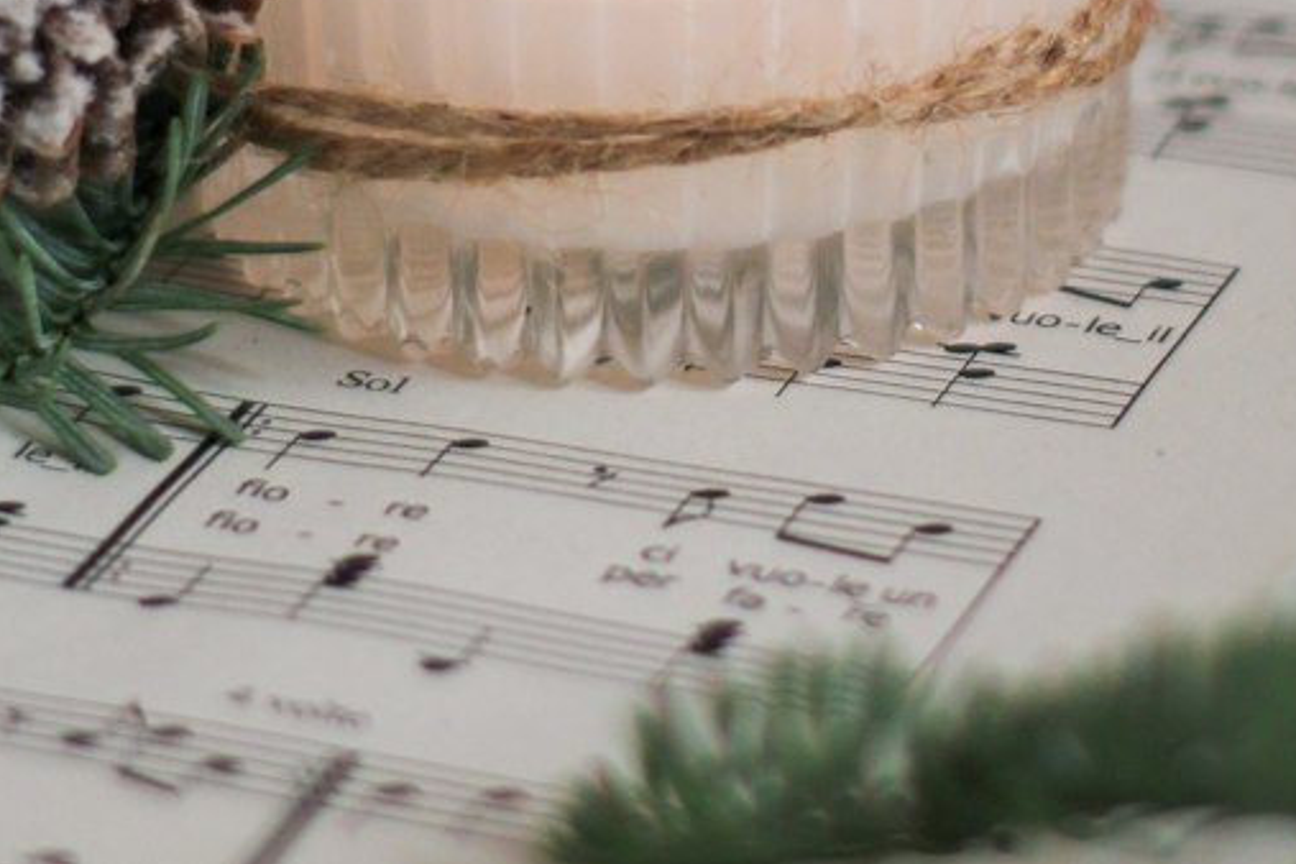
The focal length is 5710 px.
(1) How far away does the evergreen sprig seen at (126, 231) sit from the point where this was shot? Measure in cm. Just the number.
Solution: 39.4
